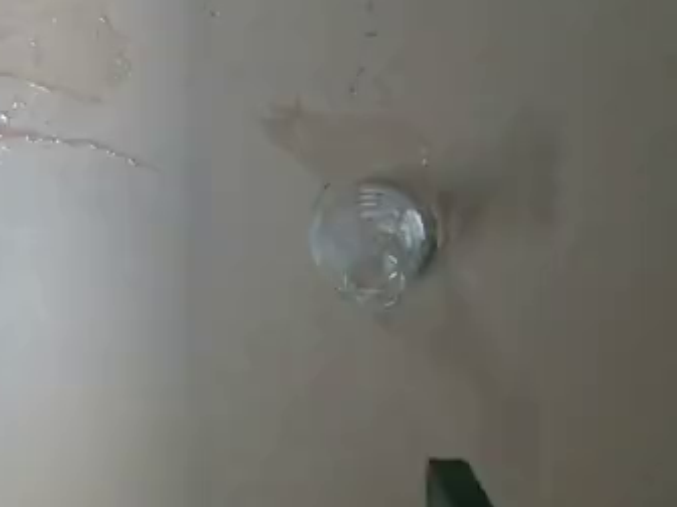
(1) the depth at the spot at [43, 260]?
Solution: 60.9cm
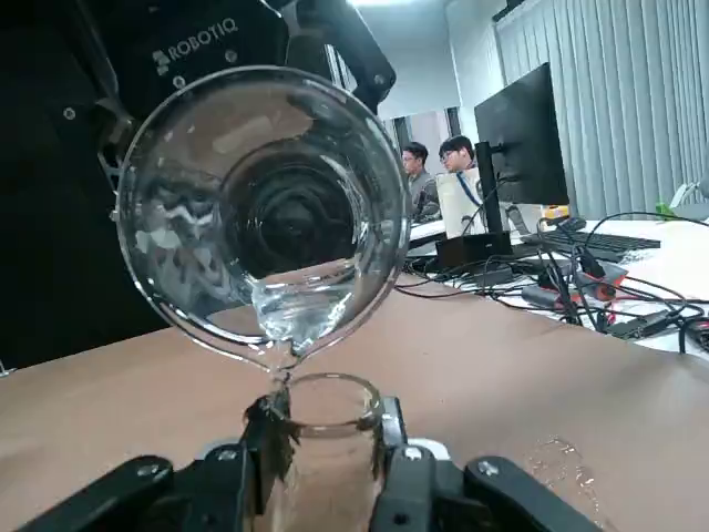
(2) the depth at the spot at [266, 285]?
Solution: 20.4cm
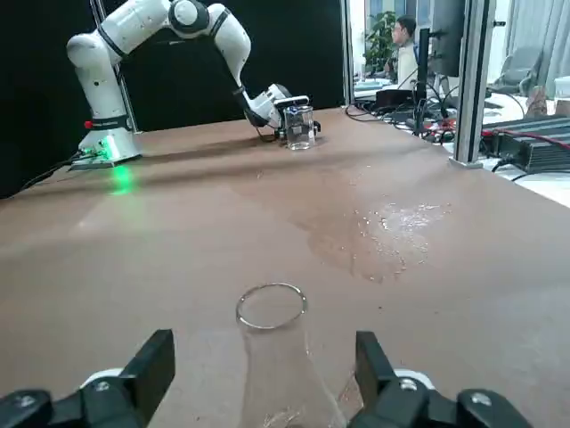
(3) the depth at the spot at [499, 174]?
Solution: 70.6cm
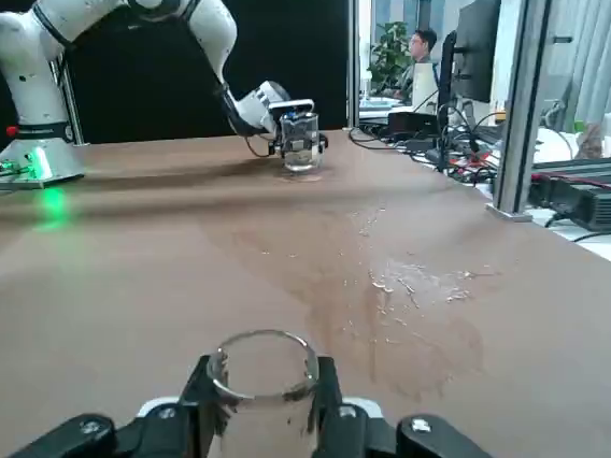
(4) the depth at the spot at [381, 428]?
Solution: 11.1cm
